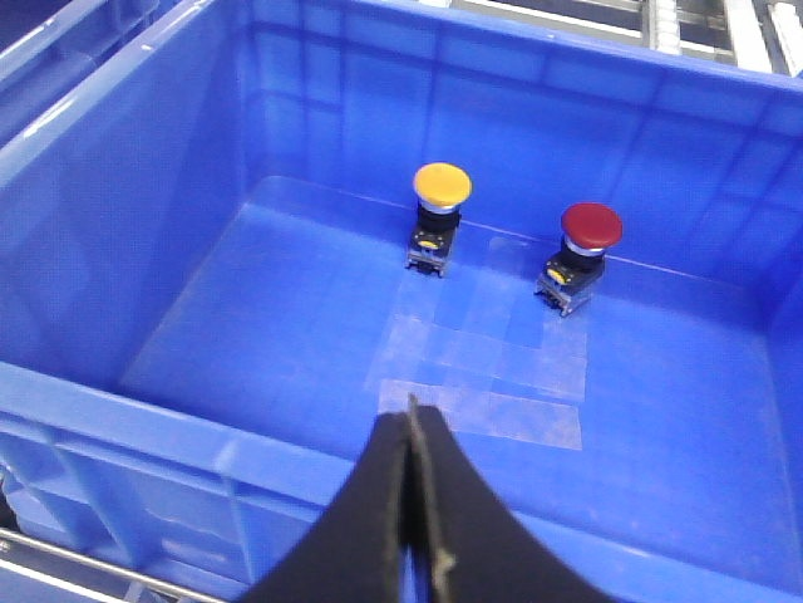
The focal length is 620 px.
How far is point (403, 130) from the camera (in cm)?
44.9
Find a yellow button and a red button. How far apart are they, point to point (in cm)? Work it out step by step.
Yellow button: pixel (442, 185), depth: about 40.6 cm
Red button: pixel (591, 225), depth: about 39.5 cm
Offset in the image plane: about 9.8 cm
Depth offset = 40.6 - 39.5 = 1.1 cm
Straight-line distance = sqrt(offset in the image plane^2 + depth offset^2) = sqrt(9.8^2 + 1.1^2) = 9.9 cm
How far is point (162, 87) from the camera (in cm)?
34.5
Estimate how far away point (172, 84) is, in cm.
35.4
